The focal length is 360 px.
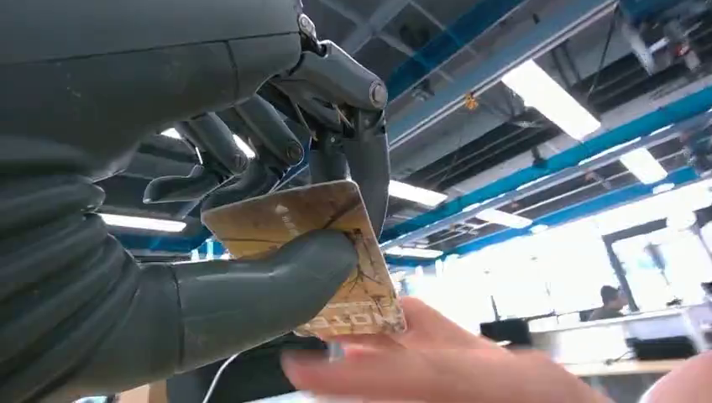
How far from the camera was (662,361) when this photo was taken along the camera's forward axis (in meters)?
1.55

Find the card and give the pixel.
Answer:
(322,209)

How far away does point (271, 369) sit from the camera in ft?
1.76
